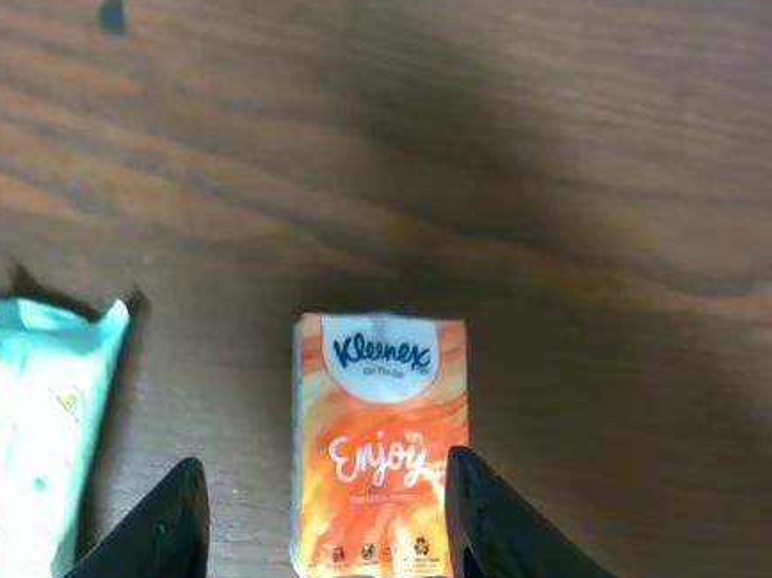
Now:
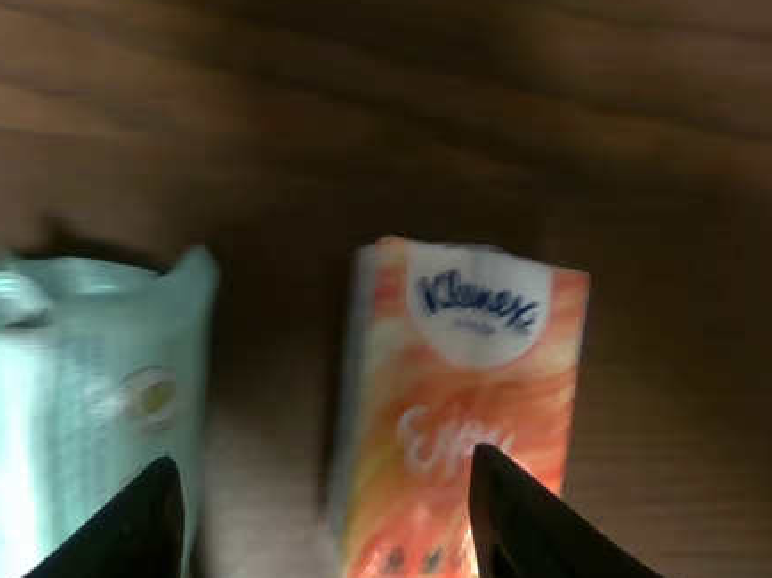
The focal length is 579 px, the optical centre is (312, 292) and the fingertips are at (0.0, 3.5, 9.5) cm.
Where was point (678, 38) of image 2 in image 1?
[518, 182]
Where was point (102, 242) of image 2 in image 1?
[50, 293]
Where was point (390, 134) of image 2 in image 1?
[283, 233]
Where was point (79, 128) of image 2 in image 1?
[52, 210]
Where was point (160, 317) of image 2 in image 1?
[80, 348]
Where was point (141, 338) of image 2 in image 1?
[61, 361]
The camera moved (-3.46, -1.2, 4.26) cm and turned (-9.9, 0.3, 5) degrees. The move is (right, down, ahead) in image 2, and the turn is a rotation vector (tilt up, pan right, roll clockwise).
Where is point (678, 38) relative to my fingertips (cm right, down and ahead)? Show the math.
Same point in image 1: (518, 182)
Lens distortion: small
Without the rotation = (518, 182) rotated by (9.9, -0.3, -5) degrees = (510, 55)
Parallax in x = 510 - 678 = -168 px
Pixels from centre = 510 - 312 = 198 px
Depth = (focal length * move right - pixels from centre * move ahead) / parallax = (579 * (-3.46) - 198 * 4.26) / (-168) = (-2003.34 - 843.48) / (-168) = -2846.82 / (-168) = 16.9 cm
Right of the camera = (x - centre x) * depth / focal length = (678 - 312) * 16.9 / 579 = 10.7 cm
Down from the camera = (y - centre y) * depth / focal length = (38 - 292) * 16.9 / 579 = -7.4 cm
Offset = (right, down, depth) - fingertips = (10.7, -7.4, 16.9) - (0.0, 3.5, 9.5) = (10.7, -10.9, 7.4) cm
Is that point where the fingertips would close? no
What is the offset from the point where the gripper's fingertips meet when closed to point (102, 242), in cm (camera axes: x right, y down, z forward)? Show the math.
Same point in image 1: (50, 293)
Lens distortion: small
Without the rotation = (50, 293) rotated by (9.9, -0.3, -5) degrees = (40, 215)
Parallax in x = 40 - 102 = -62 px
Pixels from centre = 40 - 312 = -272 px
Depth = (focal length * move right - pixels from centre * move ahead) / parallax = (579 * (-3.46) - (-272) * 4.26) / (-62) = (-2003.34 - (-1158.72)) / (-62) = -844.62 / (-62) = 13.6 cm
Right of the camera = (x - centre x) * depth / focal length = (102 - 312) * 13.6 / 579 = -4.9 cm
Down from the camera = (y - centre y) * depth / focal length = (242 - 292) * 13.6 / 579 = -1.2 cm
Offset = (right, down, depth) - fingertips = (-4.9, -1.2, 13.6) - (0.0, 3.5, 9.5) = (-4.9, -4.7, 4.1) cm
Is that point where the fingertips would close? no
